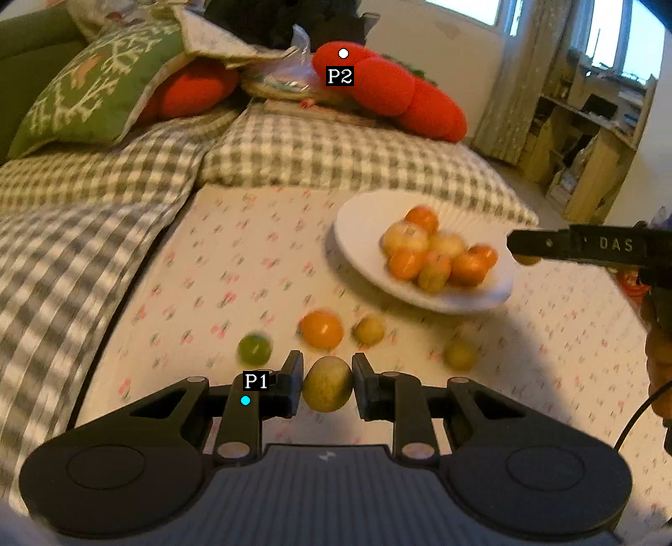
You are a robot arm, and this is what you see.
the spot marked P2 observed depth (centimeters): 47.6
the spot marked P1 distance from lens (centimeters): 8.2
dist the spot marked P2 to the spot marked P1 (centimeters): 62.4
